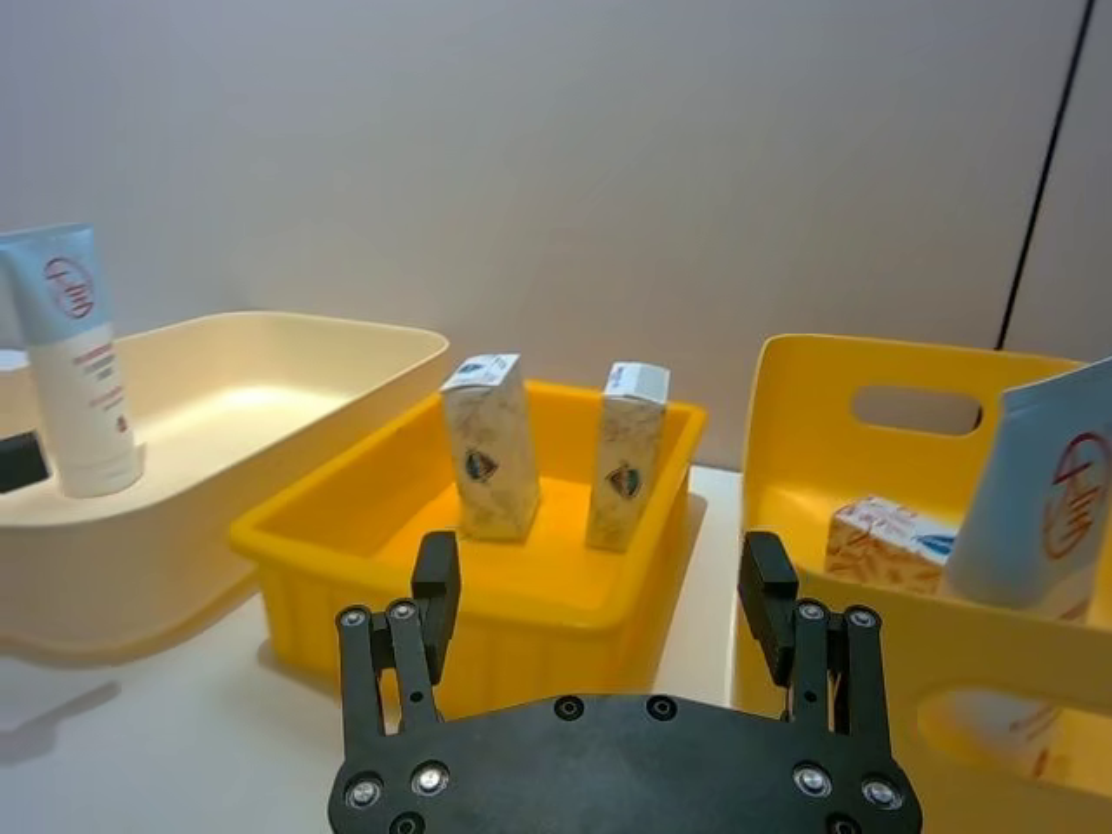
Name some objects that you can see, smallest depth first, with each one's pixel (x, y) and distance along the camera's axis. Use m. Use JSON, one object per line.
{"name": "yellow plastic bin", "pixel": [549, 614], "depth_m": 0.245}
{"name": "small beige box", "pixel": [635, 395], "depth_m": 0.370}
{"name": "small beige box", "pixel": [485, 402], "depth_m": 0.379}
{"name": "yellow plastic bin", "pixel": [808, 456], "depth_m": 0.472}
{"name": "cream plastic basin", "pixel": [228, 410], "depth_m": 0.606}

